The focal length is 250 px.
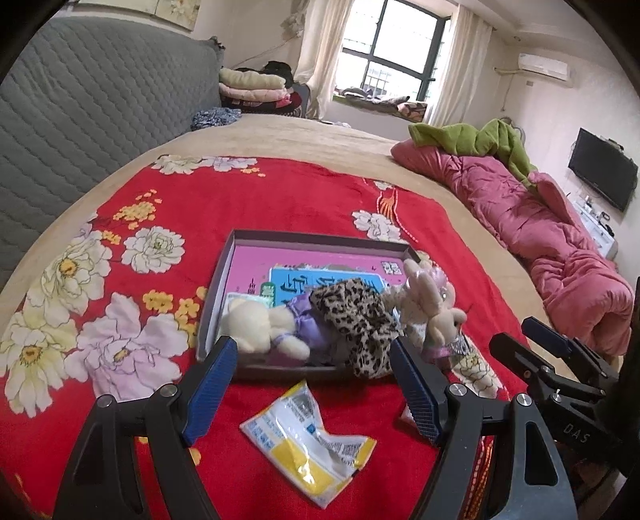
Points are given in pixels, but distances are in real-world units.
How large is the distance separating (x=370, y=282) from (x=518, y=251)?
638 millimetres

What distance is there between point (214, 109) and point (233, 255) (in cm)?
138.5

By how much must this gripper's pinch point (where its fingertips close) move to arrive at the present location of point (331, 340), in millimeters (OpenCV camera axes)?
(14, 24, 85)

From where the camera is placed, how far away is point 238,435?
0.18 metres

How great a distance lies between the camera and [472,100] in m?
2.07

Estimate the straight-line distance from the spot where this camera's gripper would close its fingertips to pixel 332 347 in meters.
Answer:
0.10

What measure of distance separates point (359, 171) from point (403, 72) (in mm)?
3242

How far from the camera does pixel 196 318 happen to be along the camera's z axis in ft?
0.84

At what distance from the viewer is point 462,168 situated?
0.84 m

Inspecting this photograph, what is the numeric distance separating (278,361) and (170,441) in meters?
0.16

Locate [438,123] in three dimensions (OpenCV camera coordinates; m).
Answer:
(1.461, -1.799, 2.284)

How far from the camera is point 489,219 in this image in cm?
71.2

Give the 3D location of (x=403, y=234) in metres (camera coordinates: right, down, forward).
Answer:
(0.181, -0.083, 0.487)

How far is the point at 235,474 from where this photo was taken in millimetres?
149

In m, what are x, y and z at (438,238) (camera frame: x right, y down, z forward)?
(0.283, -0.082, 0.516)

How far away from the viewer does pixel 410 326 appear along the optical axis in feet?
0.79

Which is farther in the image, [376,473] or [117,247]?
[117,247]

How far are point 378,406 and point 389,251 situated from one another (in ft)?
0.89

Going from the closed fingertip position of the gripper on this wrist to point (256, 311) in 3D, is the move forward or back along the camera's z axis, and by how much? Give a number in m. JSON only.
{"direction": "forward", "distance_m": 0.082}

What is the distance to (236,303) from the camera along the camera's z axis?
22.3 cm

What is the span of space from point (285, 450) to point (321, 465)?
0.108 ft

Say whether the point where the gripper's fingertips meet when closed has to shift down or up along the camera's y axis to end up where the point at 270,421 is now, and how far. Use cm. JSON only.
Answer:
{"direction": "down", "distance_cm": 9.2}

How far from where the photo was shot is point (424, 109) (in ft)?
7.53

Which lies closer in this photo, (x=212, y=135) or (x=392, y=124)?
(x=212, y=135)

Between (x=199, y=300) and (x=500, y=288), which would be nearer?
(x=199, y=300)

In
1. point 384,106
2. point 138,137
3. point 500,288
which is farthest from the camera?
point 384,106

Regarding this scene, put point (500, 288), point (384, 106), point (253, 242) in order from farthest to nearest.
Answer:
point (384, 106)
point (500, 288)
point (253, 242)
